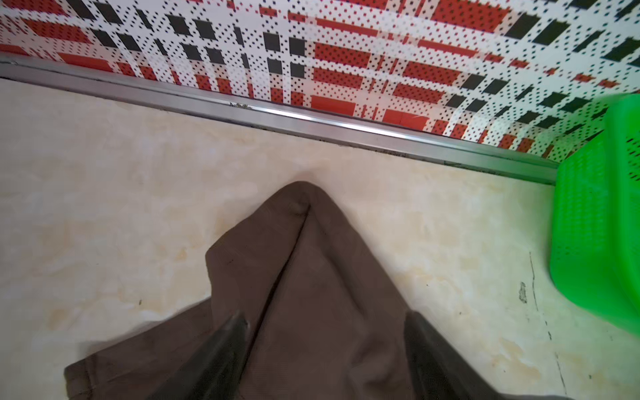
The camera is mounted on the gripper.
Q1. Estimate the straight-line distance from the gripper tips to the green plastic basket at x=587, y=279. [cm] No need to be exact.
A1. 31

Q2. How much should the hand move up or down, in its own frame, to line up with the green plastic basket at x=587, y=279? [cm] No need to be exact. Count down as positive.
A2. 9

